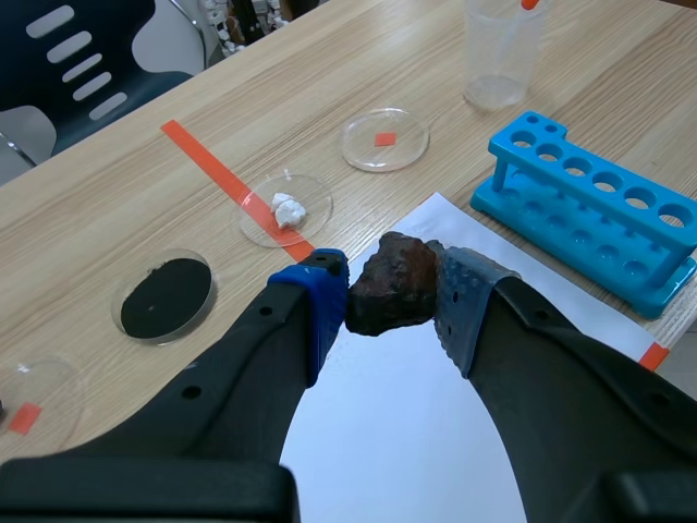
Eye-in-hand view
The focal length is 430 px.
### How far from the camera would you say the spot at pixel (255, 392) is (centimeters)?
9 centimeters

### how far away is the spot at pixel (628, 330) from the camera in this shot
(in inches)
12 inches

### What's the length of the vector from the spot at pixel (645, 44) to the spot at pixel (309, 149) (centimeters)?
39 centimeters

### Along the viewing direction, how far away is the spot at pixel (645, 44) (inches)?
19 inches

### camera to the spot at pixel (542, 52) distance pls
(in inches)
19 inches

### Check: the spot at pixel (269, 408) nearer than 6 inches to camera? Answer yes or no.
Yes

